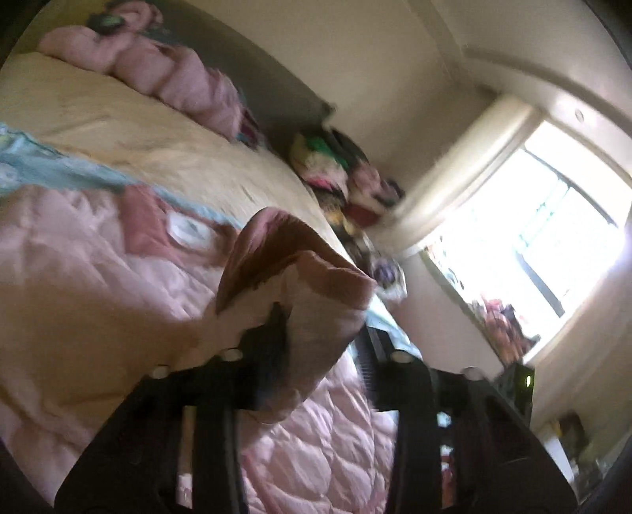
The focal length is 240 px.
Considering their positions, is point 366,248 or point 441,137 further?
point 441,137

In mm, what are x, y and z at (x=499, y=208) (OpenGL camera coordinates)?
(1877, 445, -1928)

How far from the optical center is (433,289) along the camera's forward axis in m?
1.781

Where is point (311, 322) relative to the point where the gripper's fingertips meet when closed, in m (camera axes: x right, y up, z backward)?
(-0.001, 0.008, 0.041)

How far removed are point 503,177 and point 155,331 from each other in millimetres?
2456

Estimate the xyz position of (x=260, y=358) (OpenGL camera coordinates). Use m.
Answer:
(-0.017, -0.033, -0.069)

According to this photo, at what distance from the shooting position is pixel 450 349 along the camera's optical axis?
59.62 inches

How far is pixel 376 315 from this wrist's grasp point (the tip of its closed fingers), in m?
0.625

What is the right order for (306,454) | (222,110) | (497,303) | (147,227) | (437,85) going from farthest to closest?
(437,85), (497,303), (222,110), (147,227), (306,454)

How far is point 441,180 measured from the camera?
69.93 inches

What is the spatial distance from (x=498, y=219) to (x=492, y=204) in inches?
6.77

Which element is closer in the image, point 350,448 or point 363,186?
point 350,448

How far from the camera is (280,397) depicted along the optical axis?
3.60 inches

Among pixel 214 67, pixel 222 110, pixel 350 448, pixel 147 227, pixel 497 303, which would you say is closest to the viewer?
pixel 350 448

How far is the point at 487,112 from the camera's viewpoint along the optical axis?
1602mm

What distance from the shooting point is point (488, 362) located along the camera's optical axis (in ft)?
4.236

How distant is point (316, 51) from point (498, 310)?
2.618 meters

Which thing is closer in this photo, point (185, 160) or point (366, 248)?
point (185, 160)

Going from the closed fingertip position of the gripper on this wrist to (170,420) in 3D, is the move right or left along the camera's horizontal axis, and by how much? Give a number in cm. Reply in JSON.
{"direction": "left", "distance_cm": 4.0}

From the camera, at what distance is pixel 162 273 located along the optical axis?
0.222 meters

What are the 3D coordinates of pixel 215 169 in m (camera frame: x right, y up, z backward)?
(-0.319, 0.264, -0.698)

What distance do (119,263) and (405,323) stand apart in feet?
6.449

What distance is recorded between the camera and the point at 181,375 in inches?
2.42

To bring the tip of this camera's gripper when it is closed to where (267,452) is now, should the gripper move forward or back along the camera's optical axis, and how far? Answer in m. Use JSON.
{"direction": "forward", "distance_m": 0.039}

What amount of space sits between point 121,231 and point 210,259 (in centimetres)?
14.6

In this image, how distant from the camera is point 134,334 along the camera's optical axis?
0.520ft

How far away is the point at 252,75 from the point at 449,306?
229.8cm
